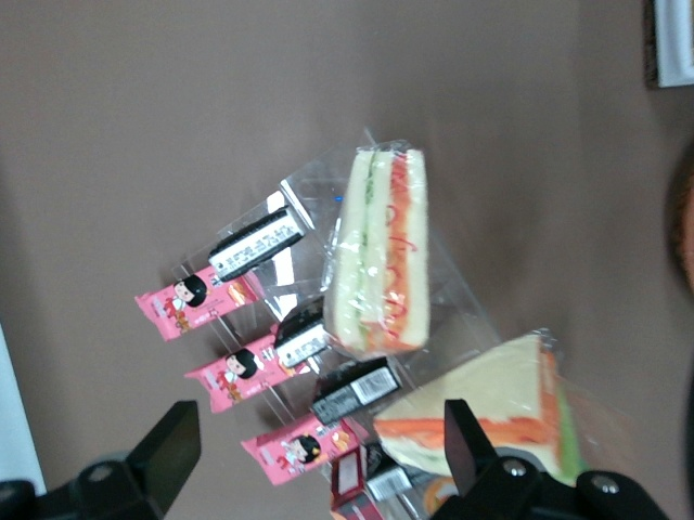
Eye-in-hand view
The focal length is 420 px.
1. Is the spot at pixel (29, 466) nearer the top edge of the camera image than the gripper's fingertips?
no
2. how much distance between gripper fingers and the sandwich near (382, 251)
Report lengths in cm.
9.6 centimeters
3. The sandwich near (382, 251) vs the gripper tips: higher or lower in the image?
higher
